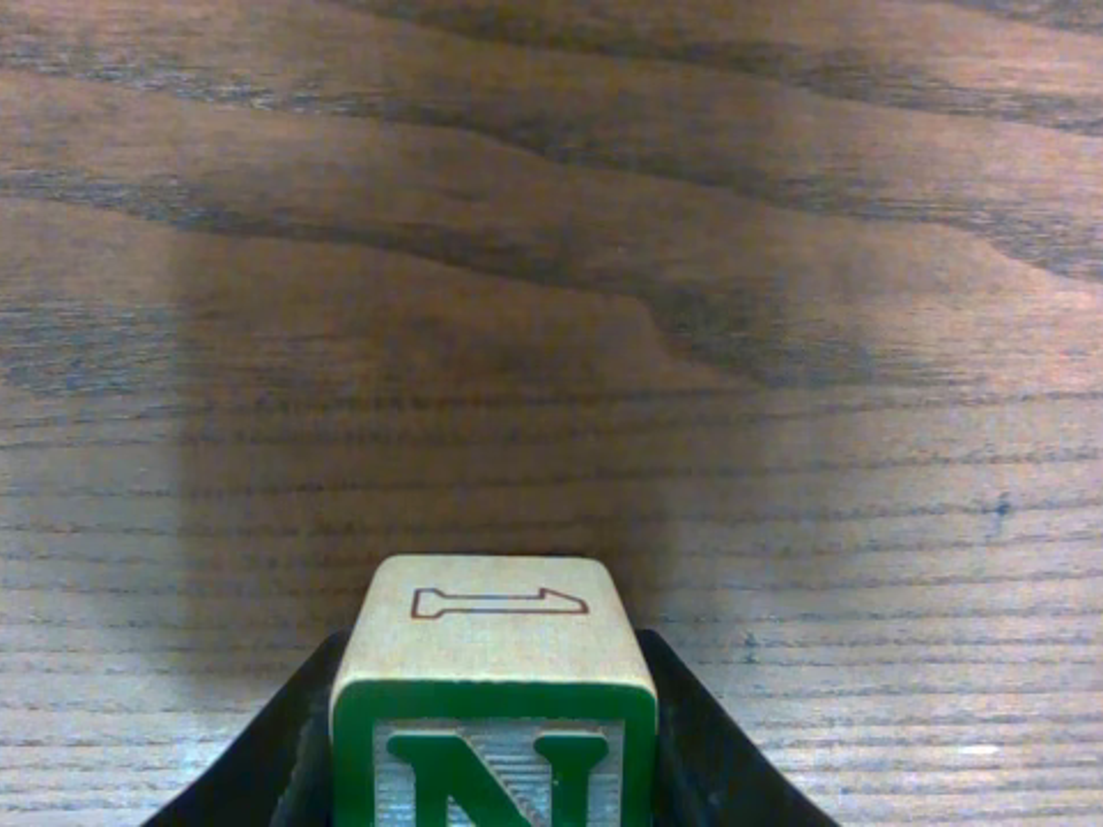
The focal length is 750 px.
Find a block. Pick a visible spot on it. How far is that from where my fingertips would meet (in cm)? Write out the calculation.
Where the fingertips would meet: at (468, 678), depth ≈ 9.5 cm
Block: at (495, 715), depth ≈ 6.9 cm
Forward = object depth - fingertip depth = 6.9 - 9.5 = -2.6 cm
Right of the fingertips ≈ 0.3 cm
Down from the fingertips ≈ -0.6 cm
Total distance = sqrt(forward^2 + right^2 + down^2) = sqrt((-2.6)^2 + 0.3^2 + (-0.6)^2) = 2.7 cm
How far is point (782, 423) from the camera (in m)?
0.096
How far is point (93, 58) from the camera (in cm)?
8.4
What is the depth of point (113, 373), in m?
0.091
